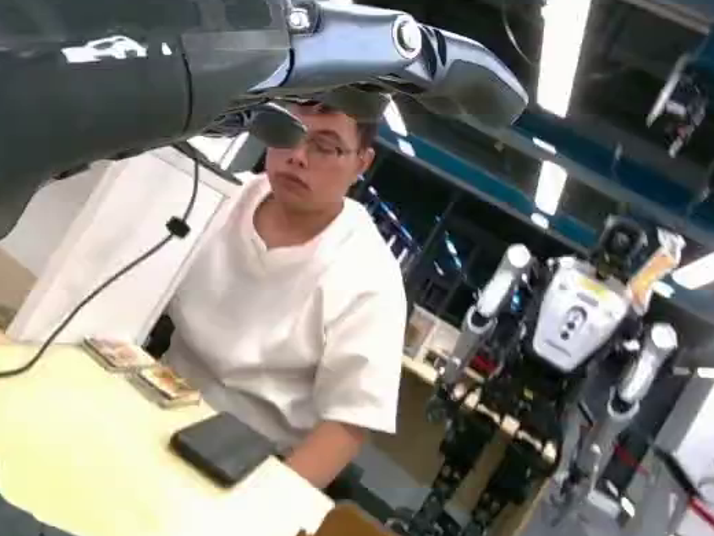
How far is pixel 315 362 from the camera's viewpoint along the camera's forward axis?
102.2 centimetres

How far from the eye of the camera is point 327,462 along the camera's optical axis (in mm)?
962

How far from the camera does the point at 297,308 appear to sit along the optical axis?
102.5cm

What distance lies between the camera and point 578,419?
7.327 ft

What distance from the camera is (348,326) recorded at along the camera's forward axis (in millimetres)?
1004

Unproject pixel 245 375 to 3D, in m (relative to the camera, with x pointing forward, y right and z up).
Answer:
(1.044, -0.195, -0.188)

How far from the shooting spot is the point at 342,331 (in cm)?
100.5

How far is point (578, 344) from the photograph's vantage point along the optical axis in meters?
2.005

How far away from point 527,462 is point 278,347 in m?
1.546

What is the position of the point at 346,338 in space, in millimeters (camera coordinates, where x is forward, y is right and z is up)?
(1001, -17, -119)

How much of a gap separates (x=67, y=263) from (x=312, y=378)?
524mm

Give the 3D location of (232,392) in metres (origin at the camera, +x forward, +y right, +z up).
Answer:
(1.056, -0.219, -0.219)

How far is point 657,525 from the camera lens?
10.164ft

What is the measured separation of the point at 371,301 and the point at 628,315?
1.379m

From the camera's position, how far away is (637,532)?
306.8 cm
